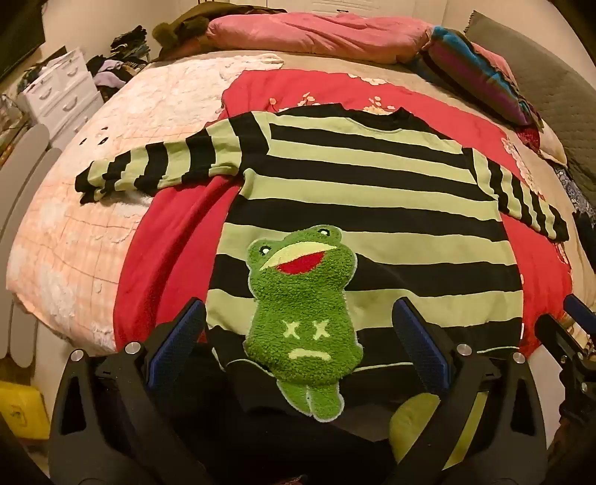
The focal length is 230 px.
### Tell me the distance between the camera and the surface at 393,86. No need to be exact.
Approximately 50 cm.

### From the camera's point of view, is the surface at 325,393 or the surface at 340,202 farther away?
The surface at 340,202.

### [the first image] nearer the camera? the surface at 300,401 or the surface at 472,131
The surface at 300,401.

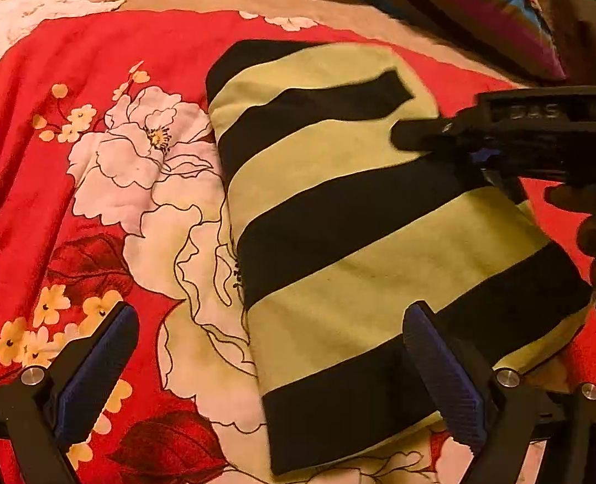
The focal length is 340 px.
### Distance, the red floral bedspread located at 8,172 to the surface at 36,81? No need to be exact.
Approximately 12 cm.

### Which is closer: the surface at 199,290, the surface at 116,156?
The surface at 199,290.

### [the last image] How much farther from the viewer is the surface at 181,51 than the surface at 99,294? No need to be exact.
Approximately 14 cm.

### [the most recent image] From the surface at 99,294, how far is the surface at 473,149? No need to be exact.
Approximately 22 cm.

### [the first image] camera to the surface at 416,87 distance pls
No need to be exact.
Approximately 57 cm.

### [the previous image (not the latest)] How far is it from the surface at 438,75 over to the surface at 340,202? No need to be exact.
Approximately 81 cm.

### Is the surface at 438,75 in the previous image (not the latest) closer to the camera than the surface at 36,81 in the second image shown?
No.

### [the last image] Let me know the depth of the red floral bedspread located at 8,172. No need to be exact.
Approximately 18 cm.

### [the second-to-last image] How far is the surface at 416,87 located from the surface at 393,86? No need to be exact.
Approximately 18 cm.

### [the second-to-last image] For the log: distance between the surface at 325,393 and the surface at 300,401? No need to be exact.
Approximately 3 cm.

